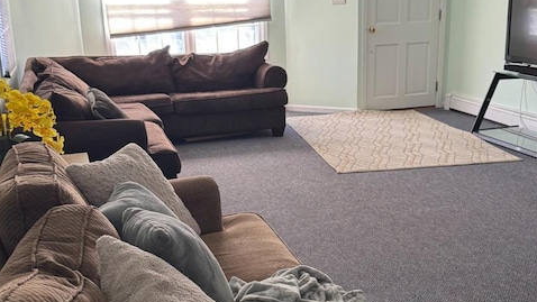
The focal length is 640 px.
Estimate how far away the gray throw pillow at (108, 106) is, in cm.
447.3
